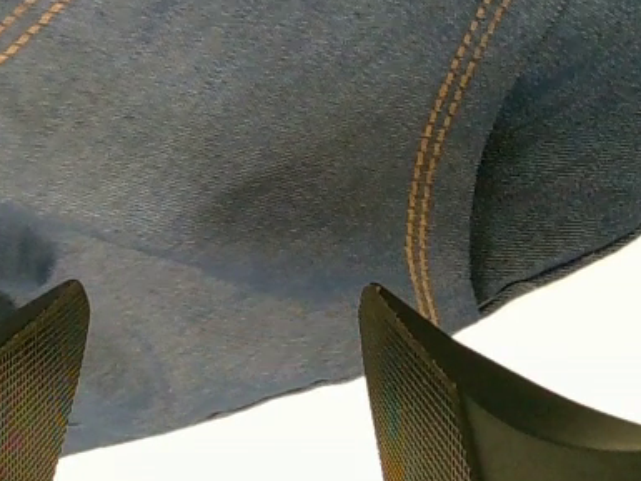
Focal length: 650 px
How much distance separates the camera from the denim seen at (215, 64), in millimetres? Roughly is fine.
161 millimeters.
between the surface at (413, 133) and the surface at (337, 393) which is further from camera
The surface at (337, 393).
What's the distance to the surface at (442, 343) from the camera position, in millimetres? Roughly is fine.
109 millimeters.
From where this photo was taken, how far away is the surface at (145, 413), in millimetres? Roughly is fine.
289 millimeters.
If I'm looking through this camera, how far away is the surface at (82, 340), in millimetres? Roughly is fine.
144 millimeters.
